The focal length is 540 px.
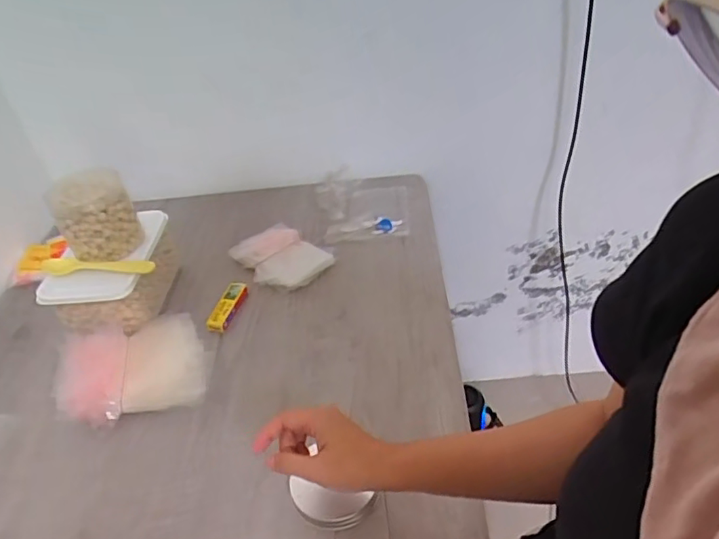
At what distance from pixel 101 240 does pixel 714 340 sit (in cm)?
70.0

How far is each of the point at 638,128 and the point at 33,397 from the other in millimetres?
1108

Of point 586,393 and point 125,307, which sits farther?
point 586,393

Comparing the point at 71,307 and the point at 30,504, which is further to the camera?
the point at 71,307

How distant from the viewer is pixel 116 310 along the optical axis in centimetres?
70.8

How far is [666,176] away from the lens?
44.27 inches

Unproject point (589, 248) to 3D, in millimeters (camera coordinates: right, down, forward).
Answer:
(529, -48, 1236)

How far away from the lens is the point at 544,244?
1.222 meters

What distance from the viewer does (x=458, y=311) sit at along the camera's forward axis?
53.08 inches

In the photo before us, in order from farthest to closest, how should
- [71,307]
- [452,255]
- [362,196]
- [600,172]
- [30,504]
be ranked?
[452,255] → [600,172] → [362,196] → [71,307] → [30,504]

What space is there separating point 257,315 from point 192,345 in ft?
0.341

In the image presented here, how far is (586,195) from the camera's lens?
1.124m

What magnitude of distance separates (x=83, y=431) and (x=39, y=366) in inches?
6.69

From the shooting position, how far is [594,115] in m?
0.994

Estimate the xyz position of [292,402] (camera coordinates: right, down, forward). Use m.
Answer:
(-0.080, 0.159, 0.640)

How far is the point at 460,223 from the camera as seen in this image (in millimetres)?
1188

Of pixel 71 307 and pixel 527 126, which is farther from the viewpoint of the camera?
pixel 527 126

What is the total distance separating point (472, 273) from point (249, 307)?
66.6cm

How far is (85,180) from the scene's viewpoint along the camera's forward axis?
731 millimetres

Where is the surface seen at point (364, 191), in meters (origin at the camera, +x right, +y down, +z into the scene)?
(0.009, -0.147, 1.008)

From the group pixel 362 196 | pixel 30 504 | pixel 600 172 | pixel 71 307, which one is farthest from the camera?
pixel 600 172

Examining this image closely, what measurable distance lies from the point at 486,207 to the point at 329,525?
0.812m

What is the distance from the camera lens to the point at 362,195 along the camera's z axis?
39.02 inches
